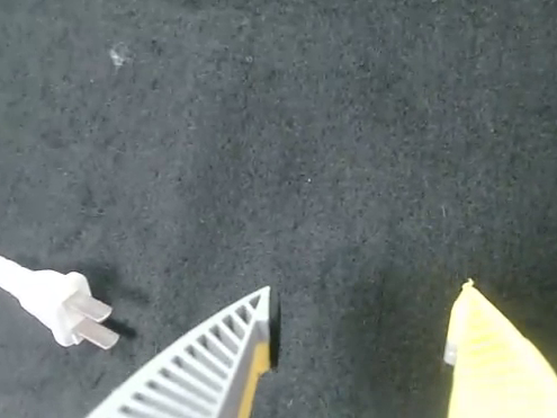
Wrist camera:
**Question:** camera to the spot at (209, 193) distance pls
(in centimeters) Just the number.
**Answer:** 17.6

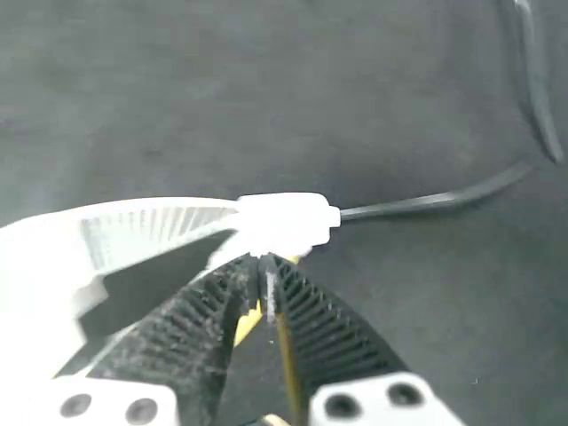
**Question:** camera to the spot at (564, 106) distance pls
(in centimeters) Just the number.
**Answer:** 23.1

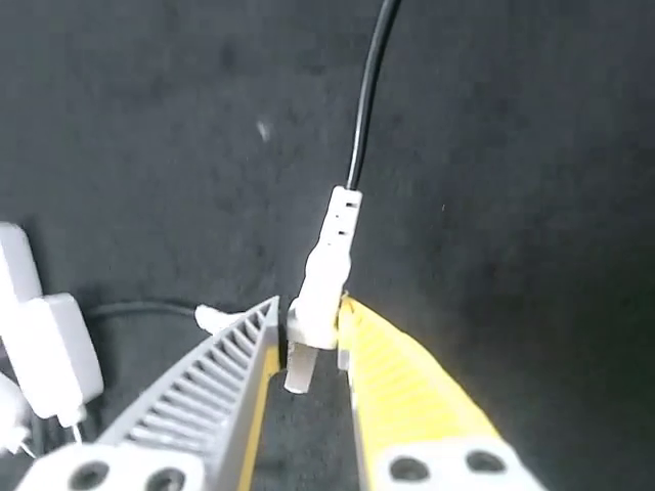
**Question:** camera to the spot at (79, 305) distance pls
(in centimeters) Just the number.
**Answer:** 23.2

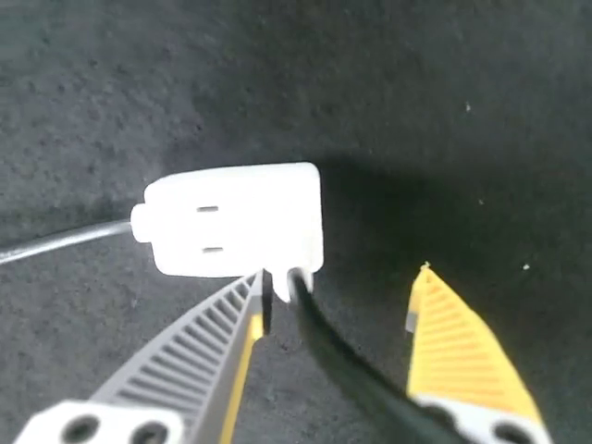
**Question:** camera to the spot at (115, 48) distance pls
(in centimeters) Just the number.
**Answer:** 12.7

